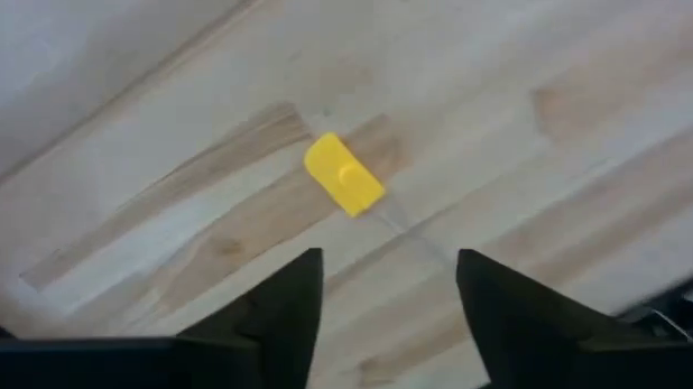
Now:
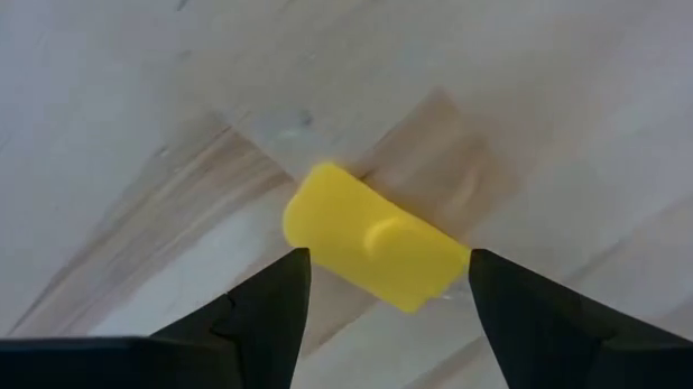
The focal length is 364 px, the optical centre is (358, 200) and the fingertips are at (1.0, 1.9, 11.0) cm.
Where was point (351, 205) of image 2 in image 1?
[336, 155]
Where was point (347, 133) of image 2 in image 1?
[341, 122]
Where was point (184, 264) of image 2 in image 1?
[251, 169]
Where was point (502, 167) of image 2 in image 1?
[406, 151]
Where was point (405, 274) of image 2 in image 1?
[354, 194]
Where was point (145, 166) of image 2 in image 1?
[252, 116]
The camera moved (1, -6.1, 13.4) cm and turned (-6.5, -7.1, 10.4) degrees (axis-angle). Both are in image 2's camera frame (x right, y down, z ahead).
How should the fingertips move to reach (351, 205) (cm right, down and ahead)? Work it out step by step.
Same point in image 1: (336, 155)
Lens distortion: small
Corrected for the turn = (336, 155) rotated by (6.5, 7.1, -10.4) degrees = (369, 113)
Disparity in y = 113 - 205 = -92 px
Pixels from centre = 113 - 200 = -87 px
Depth = (focal length * move down - pixels from centre * move ahead) / disparity = (364 * (-6.1) - (-87) * 13.4) / (-92) = (-2220.4 - (-1165.8)) / (-92) = -1054.6 / (-92) = 11.5 cm
Right of the camera = (x - centre x) * depth / focal length = (351 - 358) * 11.5 / 364 = -0.2 cm
Down from the camera = (y - centre y) * depth / focal length = (205 - 200) * 11.5 / 364 = 0.2 cm
From the fingertips = (right, down, depth) - fingertips = (-0.2, 0.2, 11.5) - (1.0, 1.9, 11.0) = (-1.2, -1.7, 0.5) cm
If I closed now, would that point be between the fingertips? maybe
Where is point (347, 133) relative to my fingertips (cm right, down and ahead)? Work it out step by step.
Same point in image 1: (341, 122)
Lens distortion: small
Corrected for the turn = (341, 122) rotated by (6.5, 7.1, -10.4) degrees = (368, 78)
Disparity in y = 78 - 133 = -55 px
Pixels from centre = 78 - 200 = -122 px
Depth = (focal length * move down - pixels from centre * move ahead) / disparity = (364 * (-6.1) - (-122) * 13.4) / (-55) = (-2220.4 - (-1634.8)) / (-55) = -585.6 / (-55) = 10.6 cm
Right of the camera = (x - centre x) * depth / focal length = (347 - 358) * 10.6 / 364 = -0.3 cm
Down from the camera = (y - centre y) * depth / focal length = (133 - 200) * 10.6 / 364 = -2.0 cm
From the fingertips = (right, down, depth) - fingertips = (-0.3, -2.0, 10.6) - (1.0, 1.9, 11.0) = (-1.3, -3.9, -0.4) cm
If I closed now, would that point be between the fingertips? no
